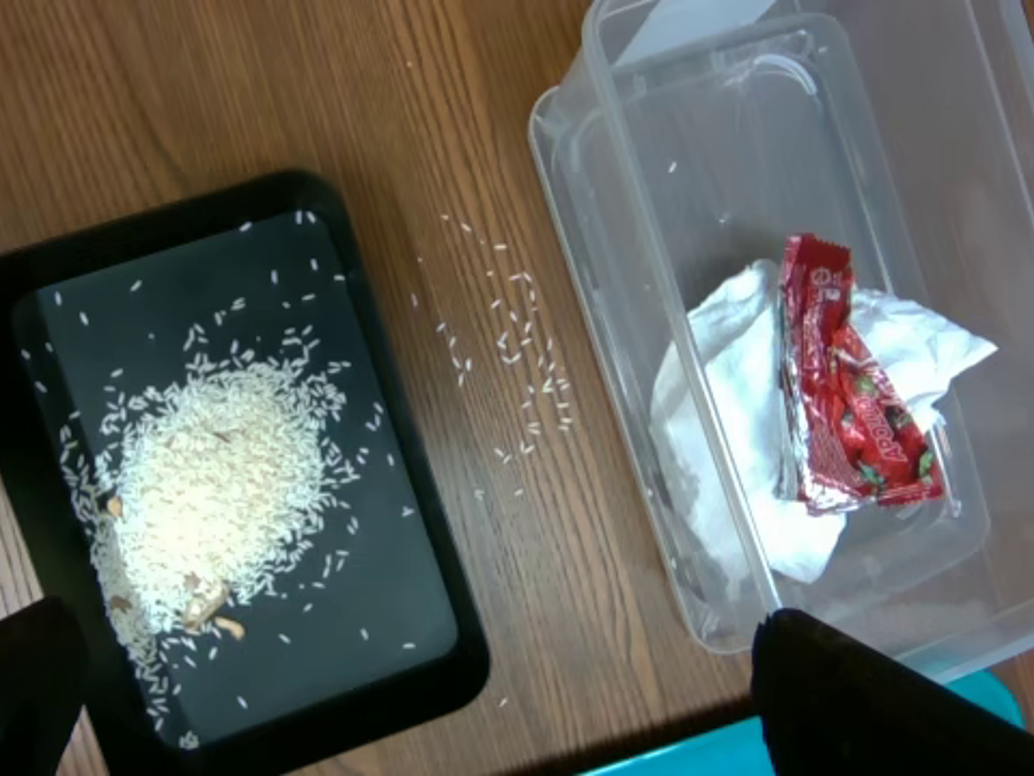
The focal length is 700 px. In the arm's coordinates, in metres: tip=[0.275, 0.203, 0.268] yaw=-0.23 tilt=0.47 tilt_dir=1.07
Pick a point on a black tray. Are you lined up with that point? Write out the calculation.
Black tray: pixel (339, 688)
Going straight down, the gripper lands at: (353, 451)
Gap right in the image ≈ -0.006 m
Gap up in the image ≈ -0.126 m
Image right, in the arm's axes = (cos(yaw), sin(yaw)) = (cos(-0.23), sin(-0.23)) = (0.974, -0.228)
Image up, in the arm's axes = (-sin(yaw), cos(yaw)) = (0.228, 0.974)
Move = gap right × image right + gap up × image up = -0.006 × (0.974, -0.228) + (-0.126) × (0.228, 0.974) = (-0.035, -0.121) m
Goal = tip + move = (0.275, 0.203) + (-0.035, -0.121) = (0.240, 0.082) m
Length of the move = √((-0.035)² + (-0.121)²) = 0.126 m
Lined up (within 0.02 m)? 0.126 ≥ 0.02, so no
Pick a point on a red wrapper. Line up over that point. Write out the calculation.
Red wrapper: pixel (860, 462)
Going straight down, the gripper lands at: (353, 451)
Gap right in the image ≈ 0.238 m
Gap up in the image ≈ 0.000 m
Image right, in the arm's axes = (cos(yaw), sin(yaw)) = (cos(-0.23), sin(-0.23)) = (0.974, -0.228)
Image up, in the arm's axes = (-sin(yaw), cos(yaw)) = (0.228, 0.974)
Move = gap right × image right + gap up × image up = 0.238 × (0.974, -0.228) + 0.000 × (0.228, 0.974) = (0.232, -0.054) m
Goal = tip + move = (0.275, 0.203) + (0.232, -0.054) = (0.507, 0.149) m
Length of the move = √(0.232² + (-0.054)²) = 0.238 m
Lined up before moving (within 0.02 m)? 0.238 ≥ 0.02, so no
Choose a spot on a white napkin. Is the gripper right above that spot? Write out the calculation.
White napkin: pixel (923, 348)
Going straight down, the gripper lands at: (353, 451)
Gap right in the image ≈ 0.278 m
Gap up in the image ≈ 0.056 m
Image right, in the arm's axes = (cos(yaw), sin(yaw)) = (cos(-0.23), sin(-0.23)) = (0.974, -0.228)
Image up, in the arm's axes = (-sin(yaw), cos(yaw)) = (0.228, 0.974)
Move = gap right × image right + gap up × image up = 0.278 × (0.974, -0.228) + 0.056 × (0.228, 0.974) = (0.284, -0.009) m
Goal = tip + move = (0.275, 0.203) + (0.284, -0.009) = (0.559, 0.194) m
Length of the move = √(0.284² + (-0.009)²) = 0.284 m
Lined up (within 0.02 m)? 0.284 ≥ 0.02, so no
